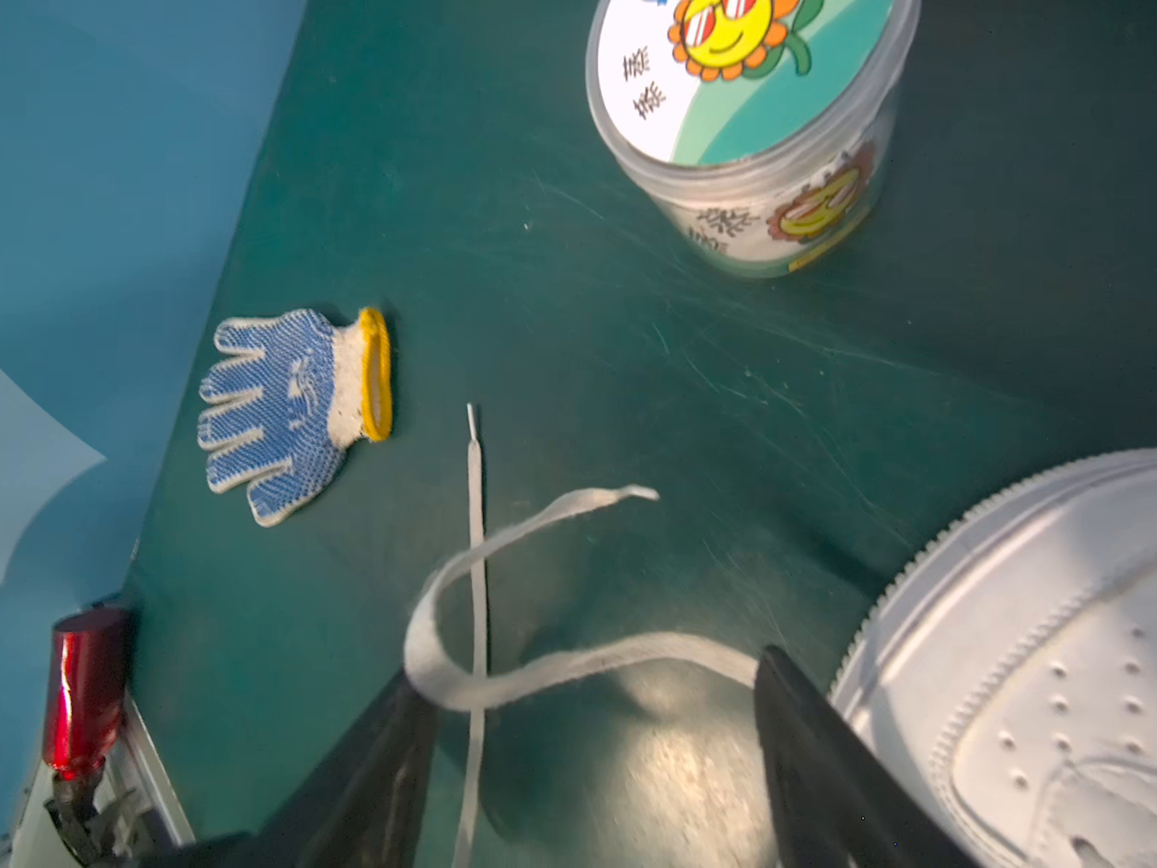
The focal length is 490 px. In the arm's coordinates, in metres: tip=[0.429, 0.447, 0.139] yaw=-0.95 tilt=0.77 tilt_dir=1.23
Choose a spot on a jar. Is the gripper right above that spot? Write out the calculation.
Jar: pixel (774, 211)
Where the gripper would land: (722, 567)
Offset right in the image ≈ 0.032 m
Offset up in the image ≈ 0.107 m
Image right, in the arm's axes = (cos(yaw), sin(yaw)) = (cos(-0.95), sin(-0.95)) = (0.582, -0.813)
Image up, in the arm's axes = (-sin(yaw), cos(yaw)) = (0.813, 0.582)
Move = offset right × image right + offset up × image up = 0.032 × (0.582, -0.813) + 0.107 × (0.813, 0.582) = (0.106, 0.036) m
Goal = tip + move = (0.429, 0.447) + (0.106, 0.036) = (0.535, 0.483) m
Distance to move = √(0.106² + 0.036²) = 0.112 m
Lined up (within 0.02 m)? 0.112 ≥ 0.02, so no
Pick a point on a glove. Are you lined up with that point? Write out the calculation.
Glove: pixel (286, 406)
Where the gripper would land: (722, 567)
Offset right in the image ≈ -0.296 m
Offset up in the image ≈ 0.078 m
Image right, in the arm's axes = (cos(yaw), sin(yaw)) = (cos(-0.95), sin(-0.95)) = (0.582, -0.813)
Image up, in the arm's axes = (-sin(yaw), cos(yaw)) = (0.813, 0.582)
Move = offset right × image right + offset up × image up = -0.296 × (0.582, -0.813) + 0.078 × (0.813, 0.582) = (-0.109, 0.286) m
Goal = tip + move = (0.429, 0.447) + (-0.109, 0.286) = (0.320, 0.733) m
Distance to move = √((-0.109)² + 0.286²) = 0.306 m
Lined up (within 0.02 m)? 0.306 ≥ 0.02, so no
